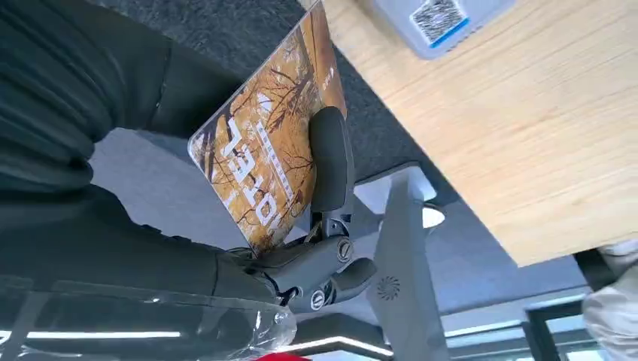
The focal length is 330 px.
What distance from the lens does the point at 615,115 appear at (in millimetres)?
261

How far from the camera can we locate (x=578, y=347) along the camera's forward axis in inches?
107.94

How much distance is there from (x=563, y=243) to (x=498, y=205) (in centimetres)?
15.7

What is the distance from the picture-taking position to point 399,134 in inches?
50.48

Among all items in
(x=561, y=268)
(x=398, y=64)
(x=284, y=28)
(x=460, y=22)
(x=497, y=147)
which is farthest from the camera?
(x=561, y=268)

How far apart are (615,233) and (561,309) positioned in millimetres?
3196

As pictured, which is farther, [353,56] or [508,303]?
[508,303]

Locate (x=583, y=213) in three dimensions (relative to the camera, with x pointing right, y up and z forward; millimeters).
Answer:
(310, -36, 379)

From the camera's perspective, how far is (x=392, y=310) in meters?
1.151

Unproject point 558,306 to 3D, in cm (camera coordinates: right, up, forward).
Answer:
(214.3, -110.9, 288.8)

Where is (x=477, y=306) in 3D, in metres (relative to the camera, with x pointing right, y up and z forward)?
(1.467, -1.150, 3.007)

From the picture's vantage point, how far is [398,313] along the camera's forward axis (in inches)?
44.81

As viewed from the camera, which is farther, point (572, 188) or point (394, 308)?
point (394, 308)

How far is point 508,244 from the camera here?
0.434 meters

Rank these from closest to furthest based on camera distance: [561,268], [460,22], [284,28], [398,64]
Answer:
[460,22] → [398,64] → [284,28] → [561,268]

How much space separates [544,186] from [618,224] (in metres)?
0.154

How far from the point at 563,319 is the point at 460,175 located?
3473 mm

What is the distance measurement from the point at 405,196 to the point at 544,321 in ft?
8.349

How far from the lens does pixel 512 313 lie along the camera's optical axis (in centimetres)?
297.9

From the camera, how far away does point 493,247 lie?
2064 millimetres

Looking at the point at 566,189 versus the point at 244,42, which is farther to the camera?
the point at 244,42

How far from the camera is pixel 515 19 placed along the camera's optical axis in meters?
0.199

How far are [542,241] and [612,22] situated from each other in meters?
0.310
